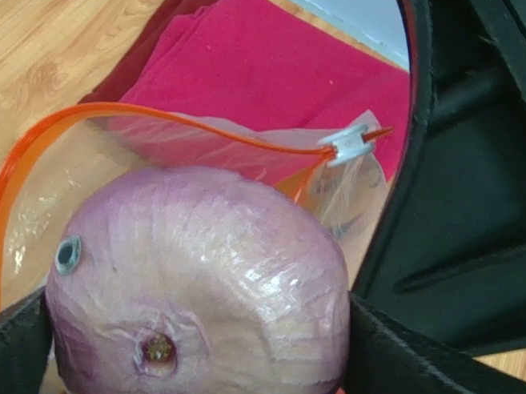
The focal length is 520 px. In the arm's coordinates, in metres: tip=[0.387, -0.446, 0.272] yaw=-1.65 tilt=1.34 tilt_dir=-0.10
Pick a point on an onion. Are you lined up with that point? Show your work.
Onion: pixel (198, 289)
Going straight down, the gripper lands at: (194, 303)
Gap right in the image ≈ -0.002 m
Gap up in the image ≈ -0.009 m (measured parallel to the ground, though from here the point appears above the landing spot)
Image right, in the arm's axes = (cos(yaw), sin(yaw)) = (cos(-1.65), sin(-1.65)) = (-0.079, -0.997)
Image up, in the arm's axes = (-sin(yaw), cos(yaw)) = (0.997, -0.079)
Move = gap right × image right + gap up × image up = -0.002 × (-0.079, -0.997) + (-0.009) × (0.997, -0.079) = (-0.009, 0.003) m
Goal = tip + move = (0.387, -0.446) + (-0.009, 0.003) = (0.378, -0.443) m
Distance to move = √((-0.009)² + 0.003²) = 0.009 m
Lined up (within 0.02 m)? 0.009 < 0.02, so yes
